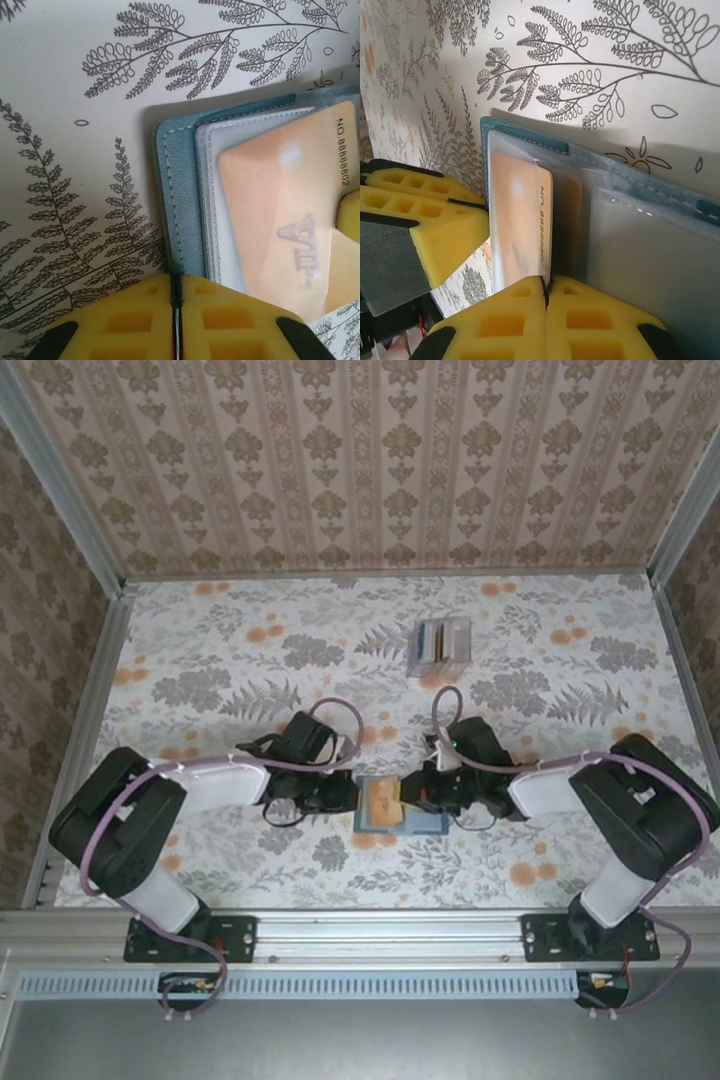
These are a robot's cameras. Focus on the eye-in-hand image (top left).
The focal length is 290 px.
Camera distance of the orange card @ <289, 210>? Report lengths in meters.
0.101 meters.
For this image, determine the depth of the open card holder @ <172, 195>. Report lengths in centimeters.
8.3 centimeters.
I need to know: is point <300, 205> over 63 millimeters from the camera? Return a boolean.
True
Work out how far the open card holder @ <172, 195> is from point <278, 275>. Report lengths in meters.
0.054 meters.
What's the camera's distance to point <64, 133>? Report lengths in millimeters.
68 millimeters.
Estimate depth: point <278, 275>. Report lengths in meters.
0.107 meters.
